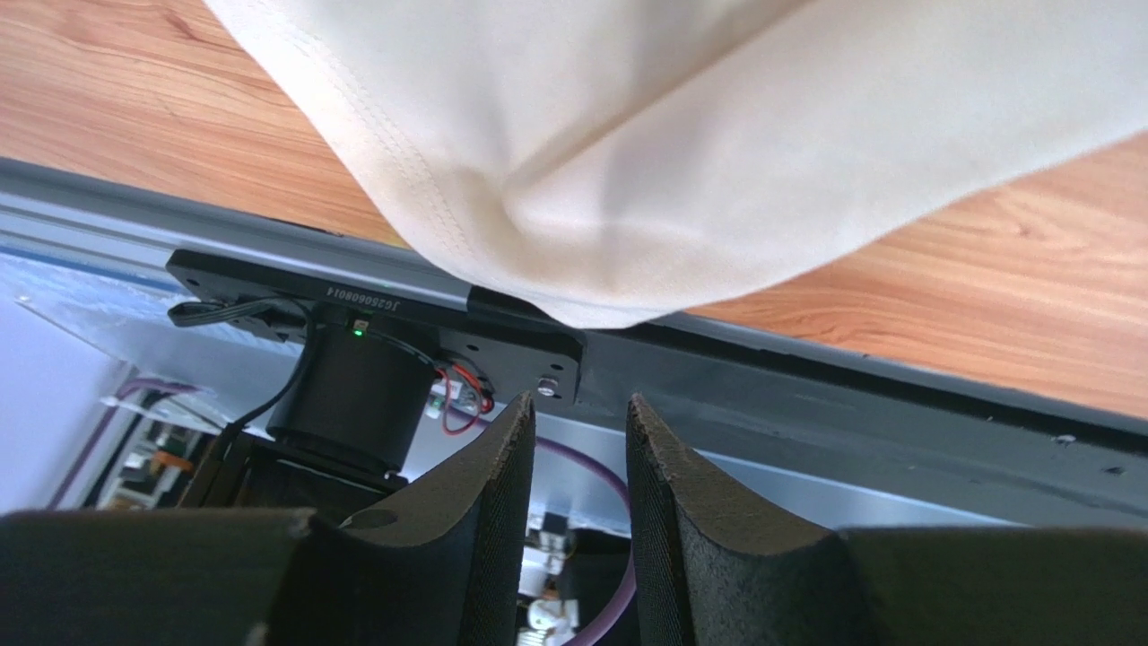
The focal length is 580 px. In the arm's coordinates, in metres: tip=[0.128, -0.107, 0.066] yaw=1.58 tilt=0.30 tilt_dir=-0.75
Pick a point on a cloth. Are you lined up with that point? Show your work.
Cloth: pixel (628, 155)
Where the gripper would land: (622, 221)
Error right in the picture ≈ -0.001 m
Error up in the picture ≈ 0.028 m
Picture right, in the arm's axes = (cos(yaw), sin(yaw)) = (cos(1.58), sin(1.58)) = (-0.009, 1.000)
Picture up, in the arm's axes = (-sin(yaw), cos(yaw)) = (-1.000, -0.009)
Move = error right * picture right + error up * picture up = -0.001 * (-0.009, 1.000) + 0.028 * (-1.000, -0.009) = (-0.028, -0.001) m
Goal = tip + move = (0.128, -0.107) + (-0.028, -0.001) = (0.100, -0.108) m
Distance to move = sqrt((-0.028)^2 + (-0.001)^2) = 0.028 m
Lined up (within 0.02 m)? 0.028 >= 0.02, so no
